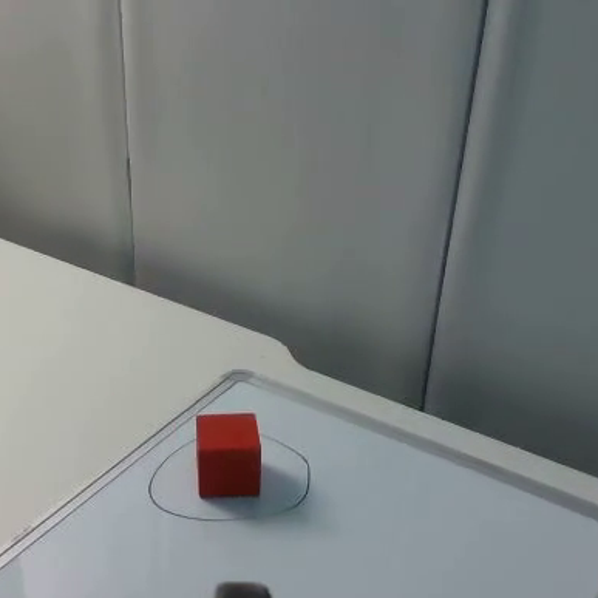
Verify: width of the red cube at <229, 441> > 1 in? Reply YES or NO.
YES
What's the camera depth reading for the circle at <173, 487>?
Depth: 30.7 in.
